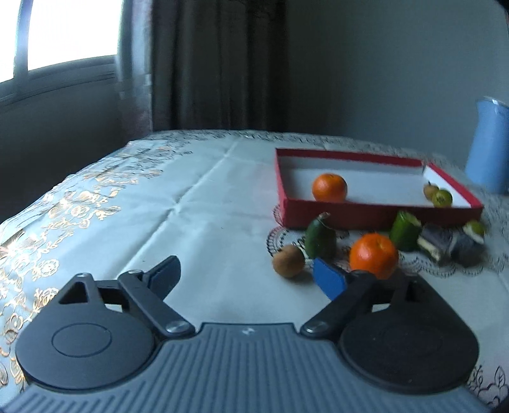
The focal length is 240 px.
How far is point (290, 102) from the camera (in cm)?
125.5
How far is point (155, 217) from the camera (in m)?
0.261
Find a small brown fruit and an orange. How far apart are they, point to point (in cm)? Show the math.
Small brown fruit: pixel (289, 261), depth ≈ 18.0 cm
Orange: pixel (373, 253), depth ≈ 16.6 cm
Gap across the image ≈ 6.8 cm
Depth gap = 18.0 - 16.6 = 1.4 cm
Total distance = sqrt(gap across the image^2 + depth gap^2) = sqrt(6.8^2 + 1.4^2) = 6.9 cm
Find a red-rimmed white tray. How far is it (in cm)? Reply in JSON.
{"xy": [384, 185], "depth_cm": 33.9}
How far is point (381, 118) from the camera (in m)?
0.999
